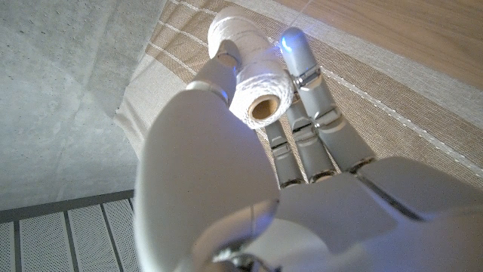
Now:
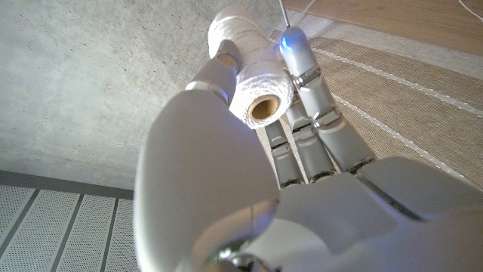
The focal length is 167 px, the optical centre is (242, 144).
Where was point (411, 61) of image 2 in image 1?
[282, 25]
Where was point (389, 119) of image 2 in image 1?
hidden
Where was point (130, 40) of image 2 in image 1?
out of view
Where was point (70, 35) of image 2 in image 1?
out of view
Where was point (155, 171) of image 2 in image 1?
on the gripper
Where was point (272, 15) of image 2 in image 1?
out of view
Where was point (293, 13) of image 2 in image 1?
out of view
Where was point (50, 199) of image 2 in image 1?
out of view
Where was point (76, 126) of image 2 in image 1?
out of view
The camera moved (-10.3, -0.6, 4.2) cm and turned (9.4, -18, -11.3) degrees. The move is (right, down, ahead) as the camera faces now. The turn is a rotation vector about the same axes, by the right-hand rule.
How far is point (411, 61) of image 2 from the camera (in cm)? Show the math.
In image 1: (282, 25)
Lens distortion: small, but non-square pixels can throw off triangulation
Estimated depth: about 41.1 cm
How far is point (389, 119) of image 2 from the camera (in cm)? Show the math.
In image 1: hidden, so can't triangulate
Estimated depth: about 40.4 cm
